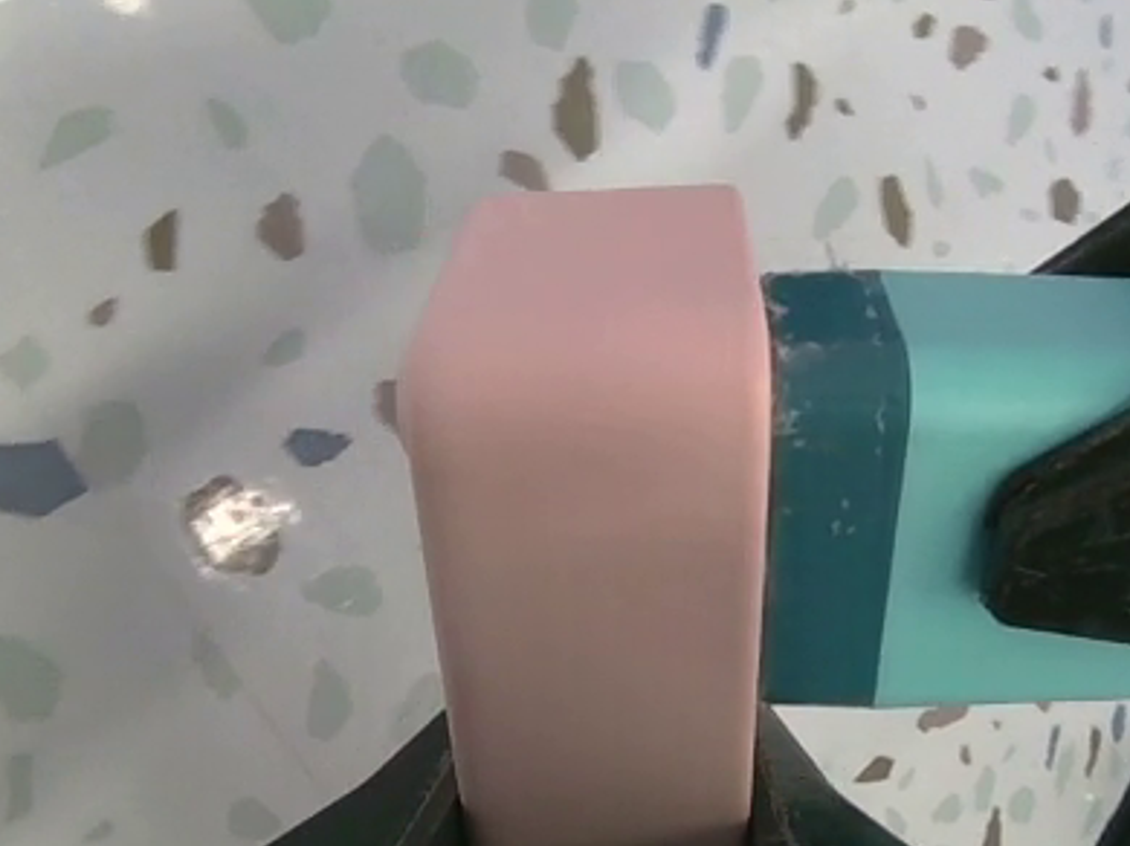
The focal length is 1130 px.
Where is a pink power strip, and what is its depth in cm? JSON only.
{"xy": [586, 372], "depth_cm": 7.9}
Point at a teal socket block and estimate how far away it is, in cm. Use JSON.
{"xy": [922, 383], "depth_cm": 9.7}
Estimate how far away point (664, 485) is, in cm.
8.2
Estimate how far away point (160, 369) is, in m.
0.181
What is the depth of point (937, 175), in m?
0.327
